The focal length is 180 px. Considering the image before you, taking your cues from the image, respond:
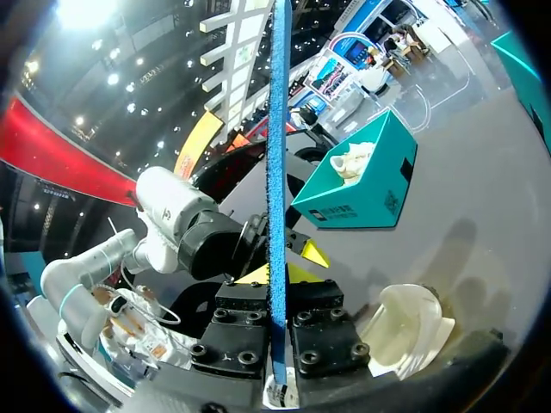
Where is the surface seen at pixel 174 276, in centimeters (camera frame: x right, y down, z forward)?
(-148.4, 111.2, 209.8)

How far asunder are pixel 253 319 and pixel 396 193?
1.305 feet

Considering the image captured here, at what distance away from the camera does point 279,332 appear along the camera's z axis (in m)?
0.067

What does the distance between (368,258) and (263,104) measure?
8185 millimetres

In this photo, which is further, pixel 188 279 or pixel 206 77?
pixel 206 77

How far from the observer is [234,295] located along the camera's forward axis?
0.244ft

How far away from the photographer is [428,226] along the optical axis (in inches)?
9.86

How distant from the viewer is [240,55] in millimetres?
5252

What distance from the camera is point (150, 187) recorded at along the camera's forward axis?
0.279m

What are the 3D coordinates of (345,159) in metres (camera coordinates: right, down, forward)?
(0.219, -0.127, 0.567)

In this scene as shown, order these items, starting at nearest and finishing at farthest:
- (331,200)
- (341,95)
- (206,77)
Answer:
(331,200) → (206,77) → (341,95)

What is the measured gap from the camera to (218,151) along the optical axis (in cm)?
632.2

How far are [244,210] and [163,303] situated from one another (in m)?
1.894

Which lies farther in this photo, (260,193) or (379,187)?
(260,193)

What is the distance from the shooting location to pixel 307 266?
54.3 centimetres

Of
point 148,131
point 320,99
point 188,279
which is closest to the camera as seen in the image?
point 188,279

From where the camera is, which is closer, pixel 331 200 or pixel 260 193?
pixel 331 200

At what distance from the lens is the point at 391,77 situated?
3994 mm

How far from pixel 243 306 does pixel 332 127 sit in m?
6.692

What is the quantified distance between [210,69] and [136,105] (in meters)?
2.847

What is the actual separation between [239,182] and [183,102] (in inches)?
188.48

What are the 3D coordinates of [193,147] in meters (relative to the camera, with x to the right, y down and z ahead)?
(-3.052, -1.790, 5.799)

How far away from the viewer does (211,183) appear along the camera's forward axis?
252.9 cm
